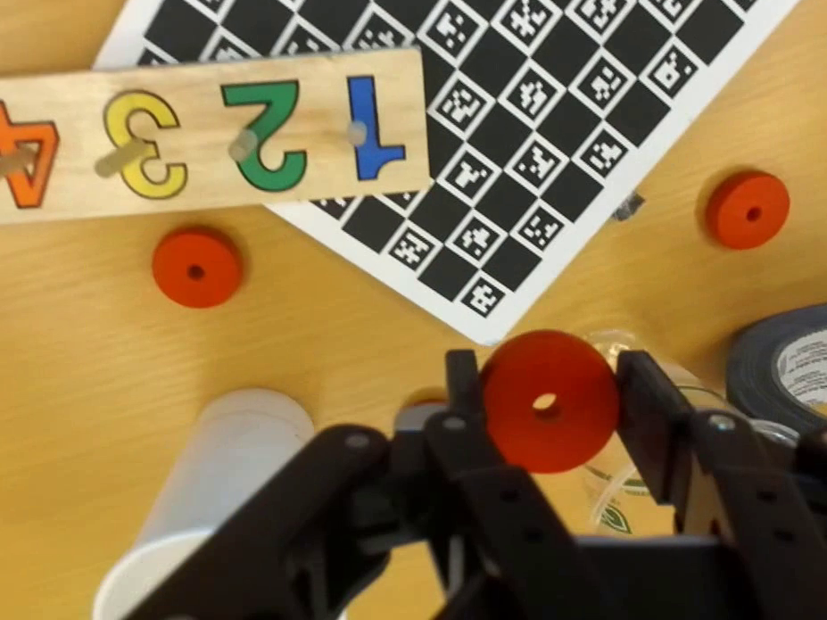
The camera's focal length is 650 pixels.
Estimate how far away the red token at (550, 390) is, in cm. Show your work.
Real size ≈ 3.7 cm
Edges: (544, 330), (559, 473)
Size in pixels = √((559 - 544)² + (473 - 330)²) = 144 px
Distance from the camera = focal length × real size / size in pixels = 650 × 3.7 / 144 = 16.7 cm
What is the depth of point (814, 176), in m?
0.31
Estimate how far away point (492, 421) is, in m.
0.17
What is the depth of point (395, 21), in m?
0.24
